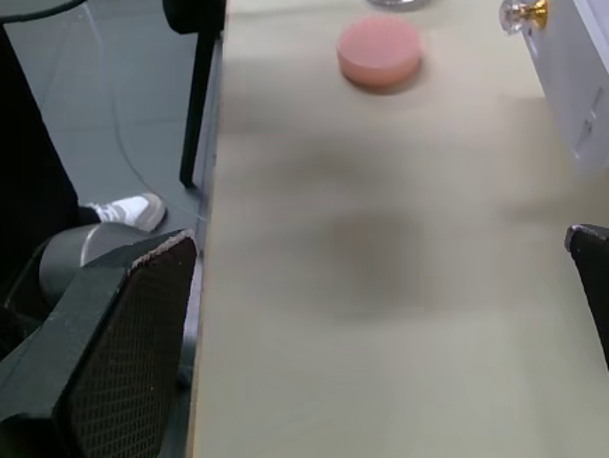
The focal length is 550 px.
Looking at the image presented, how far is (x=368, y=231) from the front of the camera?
296 mm

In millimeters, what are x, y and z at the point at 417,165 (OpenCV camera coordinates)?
(66, -37, 316)

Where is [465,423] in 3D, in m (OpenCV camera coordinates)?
(0.069, 0.083, 0.237)

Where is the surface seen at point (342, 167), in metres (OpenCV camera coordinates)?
(0.022, -0.037, 0.322)

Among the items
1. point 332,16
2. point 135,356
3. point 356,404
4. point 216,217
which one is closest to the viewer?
point 135,356

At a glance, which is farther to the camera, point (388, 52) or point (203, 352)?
point (388, 52)

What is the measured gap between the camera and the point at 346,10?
1.323ft

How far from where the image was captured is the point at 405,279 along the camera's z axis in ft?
0.91

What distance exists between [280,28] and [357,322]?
0.774 feet

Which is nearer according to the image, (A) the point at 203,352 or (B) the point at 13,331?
(A) the point at 203,352

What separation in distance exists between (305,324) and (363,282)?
0.118 ft

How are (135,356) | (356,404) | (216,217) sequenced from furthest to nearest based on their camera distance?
1. (216,217)
2. (356,404)
3. (135,356)

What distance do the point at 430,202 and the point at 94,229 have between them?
0.30 m

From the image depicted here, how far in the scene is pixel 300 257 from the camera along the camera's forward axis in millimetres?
293

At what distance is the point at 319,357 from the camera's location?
262 mm

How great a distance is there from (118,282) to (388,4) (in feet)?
1.25

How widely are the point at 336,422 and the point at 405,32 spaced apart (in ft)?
0.83

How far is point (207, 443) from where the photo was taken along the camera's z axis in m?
0.25

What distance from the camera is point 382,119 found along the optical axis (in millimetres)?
339

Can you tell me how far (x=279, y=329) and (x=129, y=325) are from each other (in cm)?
20.1

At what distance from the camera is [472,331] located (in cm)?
25.9

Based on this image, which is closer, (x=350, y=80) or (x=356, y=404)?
(x=356, y=404)

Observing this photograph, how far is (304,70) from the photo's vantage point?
372 millimetres
